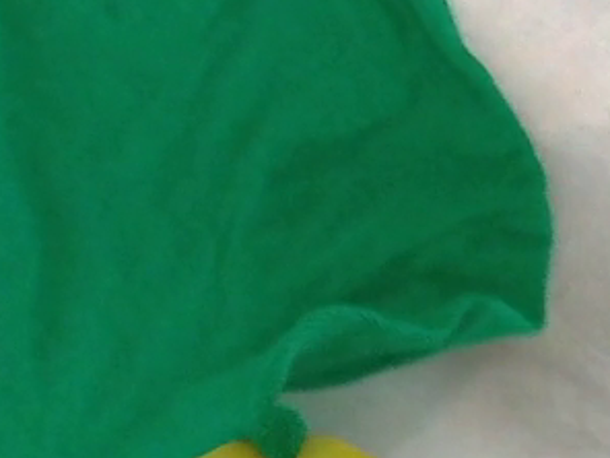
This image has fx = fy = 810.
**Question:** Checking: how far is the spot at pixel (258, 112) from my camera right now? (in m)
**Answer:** 0.233 m

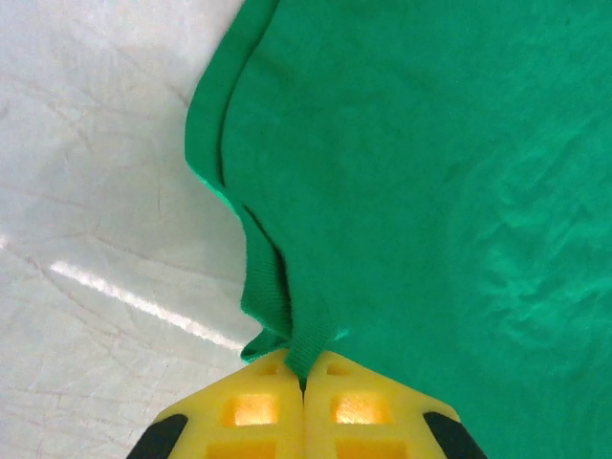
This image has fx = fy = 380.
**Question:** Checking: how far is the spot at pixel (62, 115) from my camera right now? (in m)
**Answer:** 0.107 m

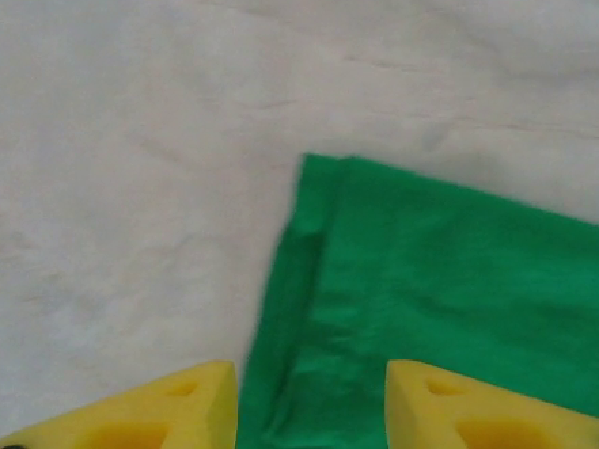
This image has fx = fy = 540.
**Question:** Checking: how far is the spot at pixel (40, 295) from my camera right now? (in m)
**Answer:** 0.186 m

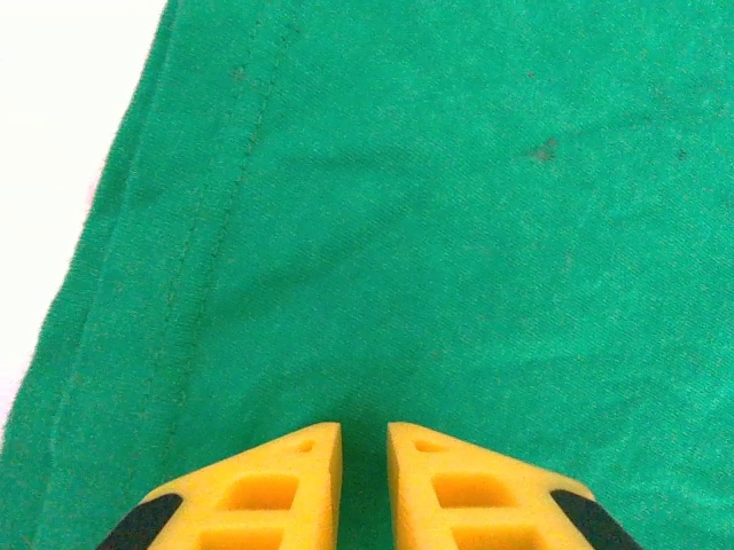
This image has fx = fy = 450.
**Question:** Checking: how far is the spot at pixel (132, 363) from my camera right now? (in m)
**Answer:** 0.088 m

